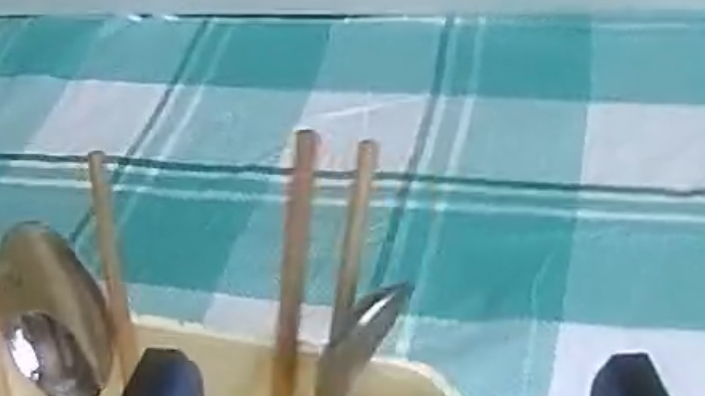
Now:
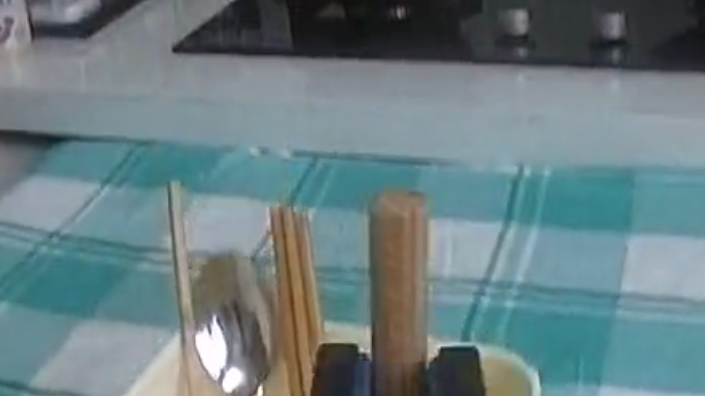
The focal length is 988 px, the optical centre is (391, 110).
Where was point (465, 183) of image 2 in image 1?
[384, 43]
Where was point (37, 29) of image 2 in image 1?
out of view
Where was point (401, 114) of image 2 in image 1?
out of view
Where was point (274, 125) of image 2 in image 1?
out of view
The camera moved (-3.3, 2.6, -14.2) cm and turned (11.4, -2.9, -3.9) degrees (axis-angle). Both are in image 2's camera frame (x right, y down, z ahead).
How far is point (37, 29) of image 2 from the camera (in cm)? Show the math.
Match in image 1: out of view, so can't triangulate
Depth ≈ 102.6 cm
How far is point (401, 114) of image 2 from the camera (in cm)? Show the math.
Match in image 1: out of view, so can't triangulate
Depth ≈ 81.3 cm
